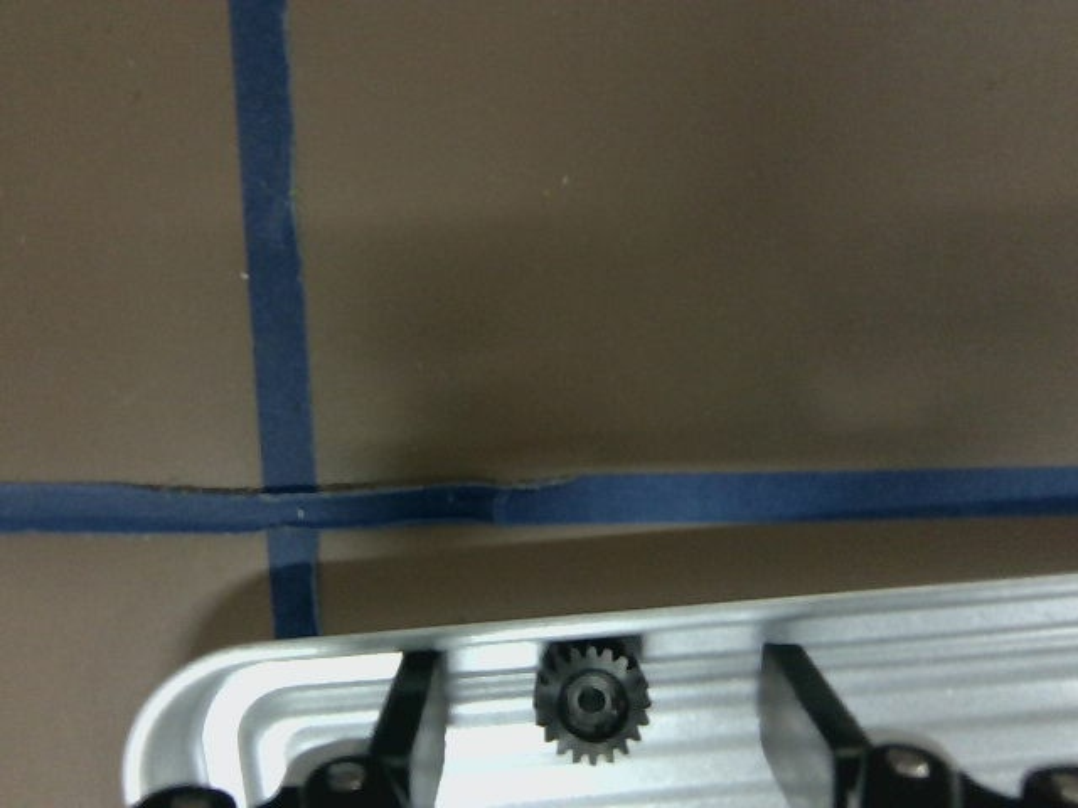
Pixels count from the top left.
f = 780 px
Q: Jaw opening for the small black toothed bearing gear, in centimeters? No need to be exact. Digits only.
A: 2
Q: Camera distance of the small black toothed bearing gear, in centimeters? No need to be exact. Digits only.
A: 16
